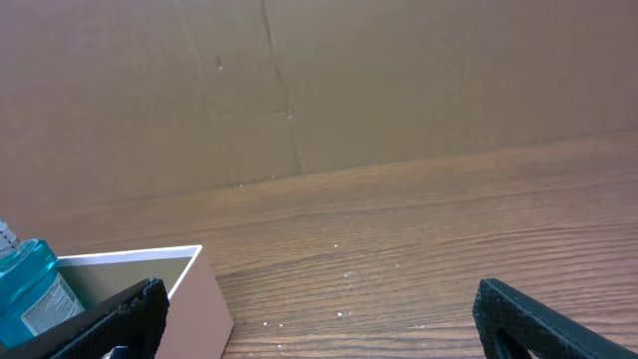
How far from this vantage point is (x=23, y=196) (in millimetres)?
709

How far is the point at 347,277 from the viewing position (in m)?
0.366

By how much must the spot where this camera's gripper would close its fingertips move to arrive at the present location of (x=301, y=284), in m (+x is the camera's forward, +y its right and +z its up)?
(0.273, -0.016, -0.086)

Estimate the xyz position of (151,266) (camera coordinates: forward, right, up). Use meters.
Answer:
(0.307, -0.157, -0.084)

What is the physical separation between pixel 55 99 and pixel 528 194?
818 mm

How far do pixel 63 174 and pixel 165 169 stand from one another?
229 millimetres

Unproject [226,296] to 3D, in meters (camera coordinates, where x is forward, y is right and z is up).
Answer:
(0.374, -0.104, -0.137)

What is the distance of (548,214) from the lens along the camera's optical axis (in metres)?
0.398

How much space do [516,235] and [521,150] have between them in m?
0.258

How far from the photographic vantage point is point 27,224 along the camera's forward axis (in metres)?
0.677

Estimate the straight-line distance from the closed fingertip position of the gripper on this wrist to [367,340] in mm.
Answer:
230

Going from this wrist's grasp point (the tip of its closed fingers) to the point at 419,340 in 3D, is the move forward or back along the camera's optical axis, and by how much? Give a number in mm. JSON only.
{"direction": "forward", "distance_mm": 185}

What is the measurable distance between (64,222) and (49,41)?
0.345 m

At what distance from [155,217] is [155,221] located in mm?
15

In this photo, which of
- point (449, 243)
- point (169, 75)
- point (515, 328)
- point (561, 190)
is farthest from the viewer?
point (169, 75)

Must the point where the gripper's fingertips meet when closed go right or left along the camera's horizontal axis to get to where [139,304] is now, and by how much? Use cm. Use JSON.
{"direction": "left", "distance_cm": 4.5}

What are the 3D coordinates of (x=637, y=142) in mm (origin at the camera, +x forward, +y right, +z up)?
(516, 516, 58)

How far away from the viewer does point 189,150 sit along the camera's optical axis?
63.4cm

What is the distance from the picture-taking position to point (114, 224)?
1.963 ft

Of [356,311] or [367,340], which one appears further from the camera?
[356,311]

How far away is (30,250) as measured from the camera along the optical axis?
27.4 cm

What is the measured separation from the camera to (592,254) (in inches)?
12.95

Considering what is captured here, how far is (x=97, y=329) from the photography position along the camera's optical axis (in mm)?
68

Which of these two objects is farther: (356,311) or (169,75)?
(169,75)

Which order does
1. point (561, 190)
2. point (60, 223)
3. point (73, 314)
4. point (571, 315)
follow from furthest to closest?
point (60, 223), point (561, 190), point (73, 314), point (571, 315)

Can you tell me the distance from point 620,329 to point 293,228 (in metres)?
0.356

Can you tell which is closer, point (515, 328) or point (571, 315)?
point (515, 328)
